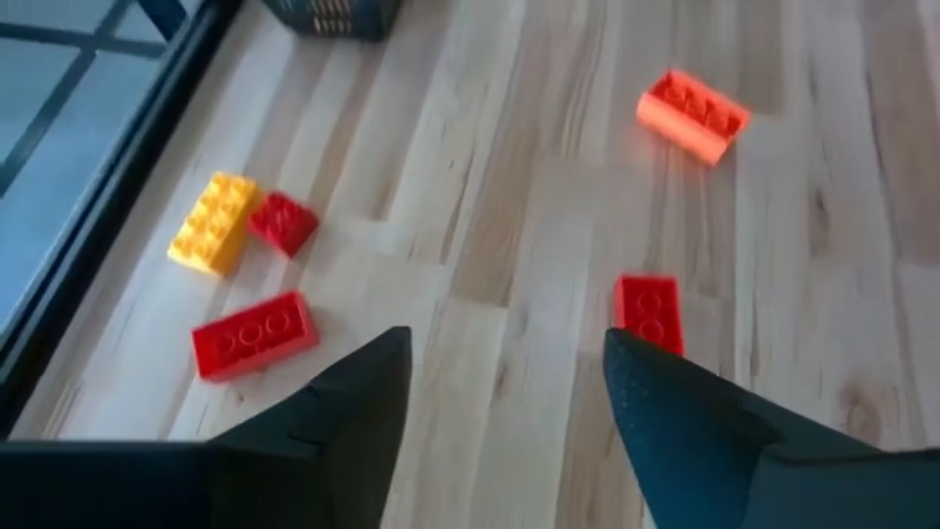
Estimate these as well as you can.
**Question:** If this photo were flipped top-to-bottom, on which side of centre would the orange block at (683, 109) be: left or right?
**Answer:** right

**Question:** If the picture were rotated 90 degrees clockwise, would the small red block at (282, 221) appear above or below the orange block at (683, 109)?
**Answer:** above

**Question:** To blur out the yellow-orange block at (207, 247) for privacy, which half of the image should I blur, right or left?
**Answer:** left

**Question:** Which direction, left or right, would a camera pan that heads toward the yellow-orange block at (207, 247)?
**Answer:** left

